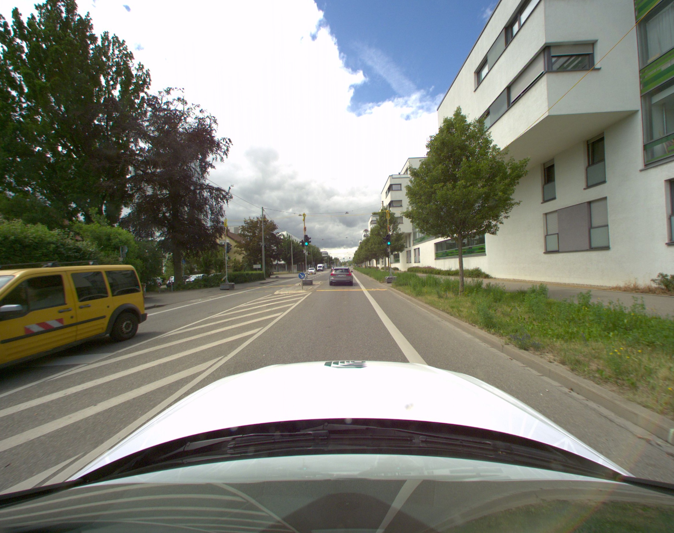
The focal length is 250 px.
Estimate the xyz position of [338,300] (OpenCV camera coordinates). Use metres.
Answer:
(-0.16, 1.57, 11.33)

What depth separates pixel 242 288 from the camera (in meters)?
22.6

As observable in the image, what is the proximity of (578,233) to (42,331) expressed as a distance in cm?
1884

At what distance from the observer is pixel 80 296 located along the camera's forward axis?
531cm

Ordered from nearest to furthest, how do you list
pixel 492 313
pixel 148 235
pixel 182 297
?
pixel 492 313, pixel 182 297, pixel 148 235

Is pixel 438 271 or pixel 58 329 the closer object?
pixel 58 329

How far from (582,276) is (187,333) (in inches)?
660

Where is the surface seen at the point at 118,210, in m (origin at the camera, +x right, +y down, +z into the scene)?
(-23.51, -5.70, 26.57)

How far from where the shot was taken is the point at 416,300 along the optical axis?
32.8ft

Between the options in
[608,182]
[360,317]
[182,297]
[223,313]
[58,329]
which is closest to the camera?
[58,329]

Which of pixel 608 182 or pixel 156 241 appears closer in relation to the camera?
pixel 608 182

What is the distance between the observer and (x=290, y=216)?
21362mm

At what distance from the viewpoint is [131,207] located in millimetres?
21824

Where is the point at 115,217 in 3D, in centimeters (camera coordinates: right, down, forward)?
(-2317, -482, 2577)

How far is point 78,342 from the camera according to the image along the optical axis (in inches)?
195

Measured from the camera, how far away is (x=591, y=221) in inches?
468

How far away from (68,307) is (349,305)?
293 inches

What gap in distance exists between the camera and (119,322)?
5761mm

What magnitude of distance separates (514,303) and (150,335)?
1015 cm

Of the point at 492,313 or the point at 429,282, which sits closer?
the point at 492,313

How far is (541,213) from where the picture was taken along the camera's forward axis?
48.1 feet

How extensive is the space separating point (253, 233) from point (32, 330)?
136ft

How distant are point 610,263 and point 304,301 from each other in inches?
530
